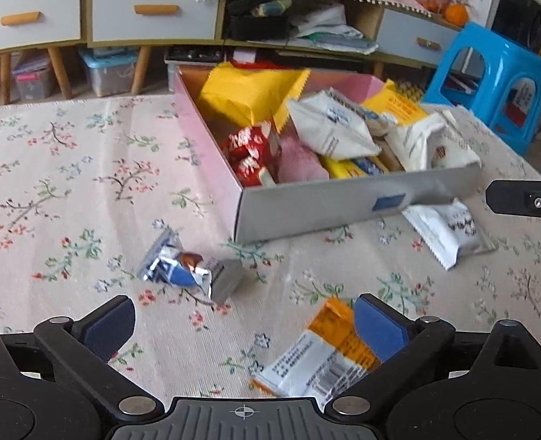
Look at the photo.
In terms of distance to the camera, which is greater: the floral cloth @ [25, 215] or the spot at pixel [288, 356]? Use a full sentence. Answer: Between the spot at pixel [288, 356] and the floral cloth @ [25, 215], the one that lies farther from the camera is the floral cloth @ [25, 215].
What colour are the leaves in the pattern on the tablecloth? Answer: Green
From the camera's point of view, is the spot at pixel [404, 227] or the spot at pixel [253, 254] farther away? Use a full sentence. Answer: Between the spot at pixel [253, 254] and the spot at pixel [404, 227], the greater distance from the camera belongs to the spot at pixel [404, 227].
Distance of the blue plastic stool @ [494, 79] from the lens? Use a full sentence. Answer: The estimated depth of the blue plastic stool @ [494, 79] from the camera is 913 millimeters.
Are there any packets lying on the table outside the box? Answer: Yes, some packets are lying on the tablecloth outside the box.
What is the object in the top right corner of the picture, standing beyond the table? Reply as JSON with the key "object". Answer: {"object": "plastic stool"}
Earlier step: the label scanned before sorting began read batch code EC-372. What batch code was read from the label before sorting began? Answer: The batch code was EC-372.
